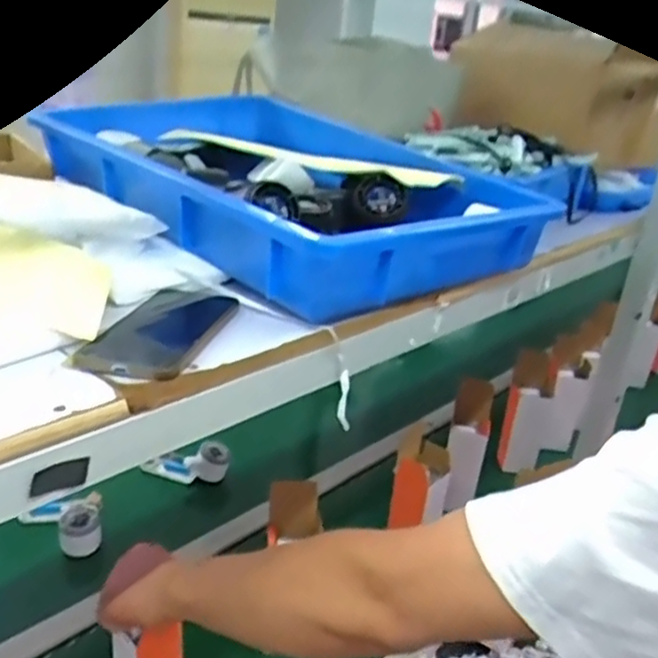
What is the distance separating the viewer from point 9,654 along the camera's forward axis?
0.871 metres

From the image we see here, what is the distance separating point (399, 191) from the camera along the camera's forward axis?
72.9 cm

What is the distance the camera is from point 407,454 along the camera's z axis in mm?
1059

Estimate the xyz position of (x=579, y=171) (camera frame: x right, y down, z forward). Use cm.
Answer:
(40.5, -25.4, 110.8)

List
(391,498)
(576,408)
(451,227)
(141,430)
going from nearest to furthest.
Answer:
(141,430) < (451,227) < (391,498) < (576,408)

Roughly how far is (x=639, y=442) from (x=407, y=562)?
0.177 metres

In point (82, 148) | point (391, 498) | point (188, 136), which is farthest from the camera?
point (391, 498)

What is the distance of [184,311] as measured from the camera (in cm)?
66.6

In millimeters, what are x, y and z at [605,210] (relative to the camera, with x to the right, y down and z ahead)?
(461, -197, 1143)

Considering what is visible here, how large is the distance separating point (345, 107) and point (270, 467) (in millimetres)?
988

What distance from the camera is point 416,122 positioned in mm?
1188

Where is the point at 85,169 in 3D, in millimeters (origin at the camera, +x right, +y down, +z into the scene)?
(-283, -185, 796)

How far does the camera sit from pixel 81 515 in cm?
106.7

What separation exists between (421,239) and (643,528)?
0.309 m

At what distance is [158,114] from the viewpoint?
3.301ft

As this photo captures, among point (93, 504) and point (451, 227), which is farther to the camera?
point (93, 504)

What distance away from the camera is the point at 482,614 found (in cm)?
45.3

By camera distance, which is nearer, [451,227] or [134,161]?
[451,227]

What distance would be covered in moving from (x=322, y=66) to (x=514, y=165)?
590 millimetres

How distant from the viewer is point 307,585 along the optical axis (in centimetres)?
50.9

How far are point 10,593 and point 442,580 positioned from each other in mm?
815

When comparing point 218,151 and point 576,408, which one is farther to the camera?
point 576,408

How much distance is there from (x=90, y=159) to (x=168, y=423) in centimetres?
40.6
